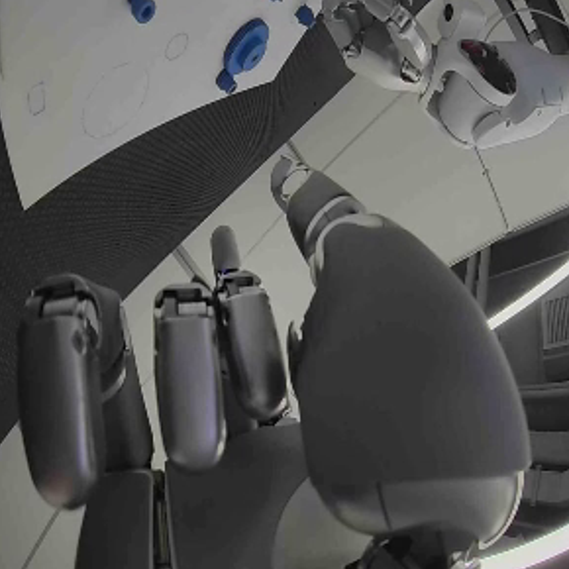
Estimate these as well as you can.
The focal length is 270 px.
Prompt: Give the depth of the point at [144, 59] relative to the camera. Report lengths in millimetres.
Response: Maybe 163 millimetres.

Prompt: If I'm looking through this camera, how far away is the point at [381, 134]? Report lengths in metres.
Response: I'd estimate 1.417 metres.

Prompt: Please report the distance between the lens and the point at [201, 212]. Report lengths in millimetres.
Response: Roughly 821 millimetres.

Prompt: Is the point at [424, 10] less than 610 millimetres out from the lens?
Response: no

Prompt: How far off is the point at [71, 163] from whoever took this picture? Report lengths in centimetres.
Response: It's 17.5 centimetres away.

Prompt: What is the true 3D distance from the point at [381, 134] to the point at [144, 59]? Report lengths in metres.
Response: I'd say 1.544 metres.

